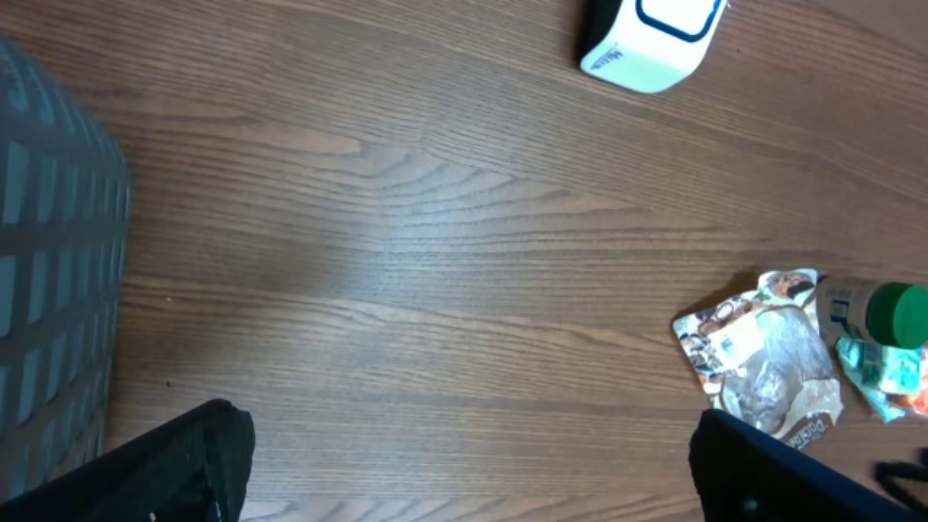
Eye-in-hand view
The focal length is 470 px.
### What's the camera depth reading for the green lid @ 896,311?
45.3cm

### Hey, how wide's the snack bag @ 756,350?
12.1cm

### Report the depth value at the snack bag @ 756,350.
46.2cm

